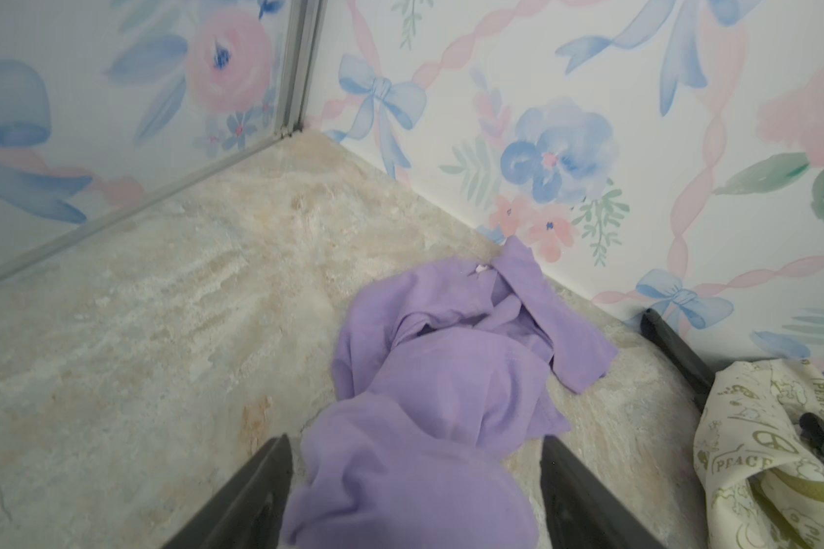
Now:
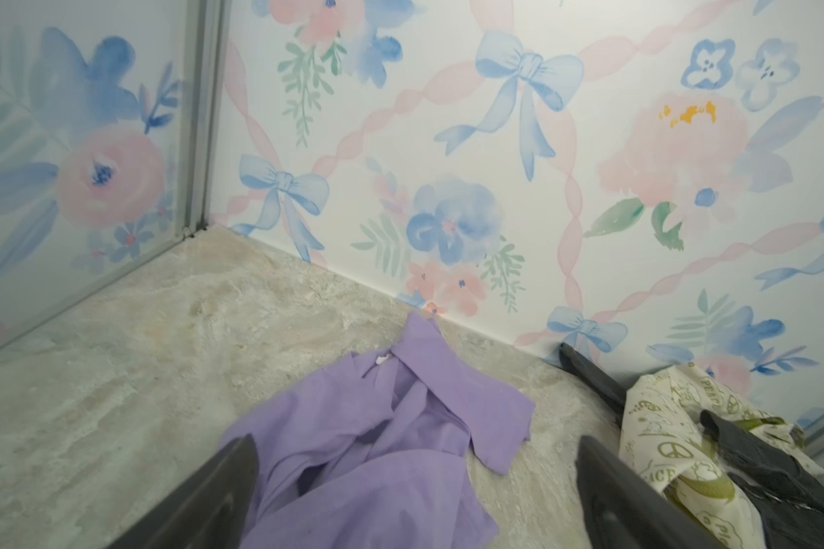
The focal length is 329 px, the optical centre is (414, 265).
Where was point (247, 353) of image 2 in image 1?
[338, 252]
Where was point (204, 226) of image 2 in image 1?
[300, 127]
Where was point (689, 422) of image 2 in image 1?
[787, 421]
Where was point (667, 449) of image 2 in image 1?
[765, 438]
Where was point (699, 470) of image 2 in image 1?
[803, 468]
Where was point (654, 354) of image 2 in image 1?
[758, 342]
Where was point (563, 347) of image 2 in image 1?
[649, 314]
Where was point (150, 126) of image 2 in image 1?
[263, 10]
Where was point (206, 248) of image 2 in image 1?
[303, 148]
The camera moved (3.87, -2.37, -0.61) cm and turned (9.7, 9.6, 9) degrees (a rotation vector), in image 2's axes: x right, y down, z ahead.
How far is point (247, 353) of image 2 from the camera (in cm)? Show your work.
Match in image 1: (338, 252)
Lens distortion: small
With the camera's turn undone = (338, 252) rotated by (-9.7, -9.6, -9) degrees = (279, 326)
Parallax in x = 279 − 247 = 32 px
Pixels from centre = 279 − 414 = -135 px
Depth = (focal length × move right − pixels from centre × move ahead) / parallax = (329 × 3.87 − (-135) × (-0.61)) / 32 = (1273.23 − 82.35) / 32 = 1190.88 / 32 = 37.2 cm
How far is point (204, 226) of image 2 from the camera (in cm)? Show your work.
Match in image 1: (300, 127)
Lens distortion: small, but non-square pixels can throw off triangulation
Estimated depth ≈ 55.0 cm
